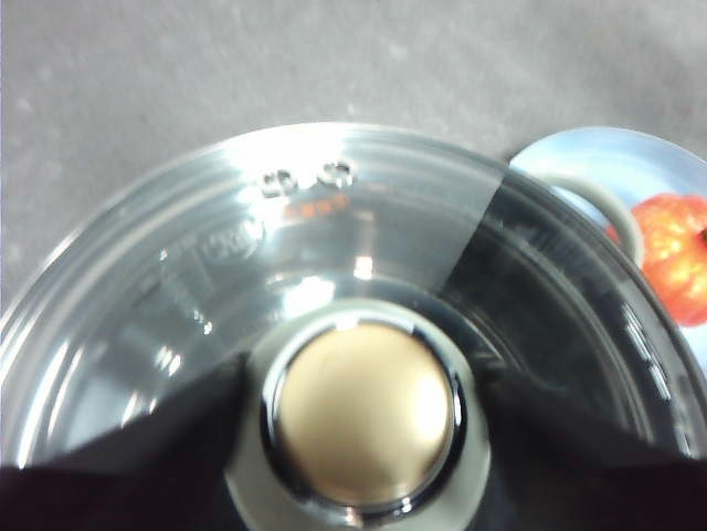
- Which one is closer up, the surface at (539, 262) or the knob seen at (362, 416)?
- The knob seen at (362, 416)
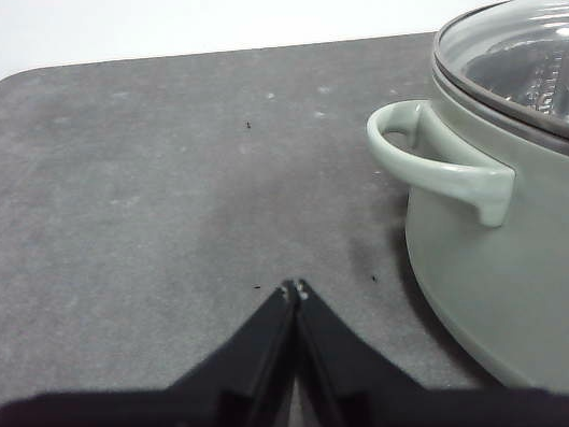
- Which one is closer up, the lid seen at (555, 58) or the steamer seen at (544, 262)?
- The steamer
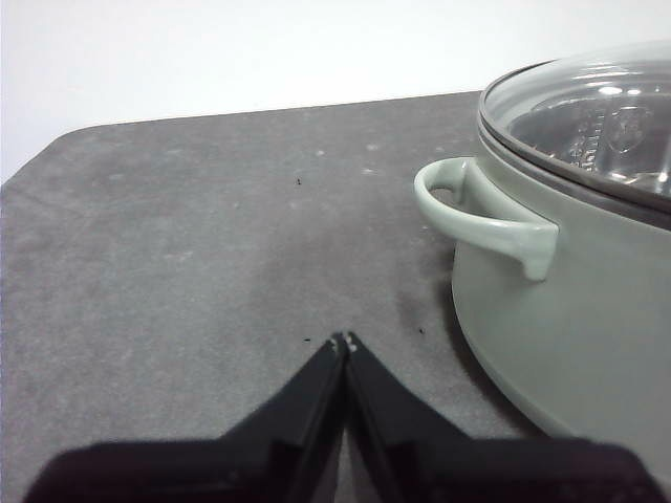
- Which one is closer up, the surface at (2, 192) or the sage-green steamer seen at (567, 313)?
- The sage-green steamer seen at (567, 313)
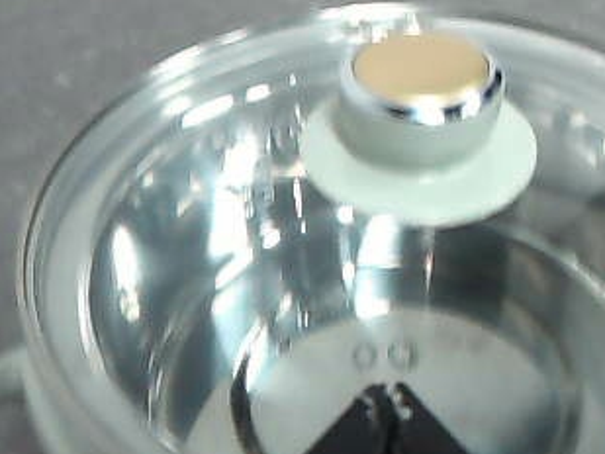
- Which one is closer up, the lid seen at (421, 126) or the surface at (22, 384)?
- The lid seen at (421, 126)
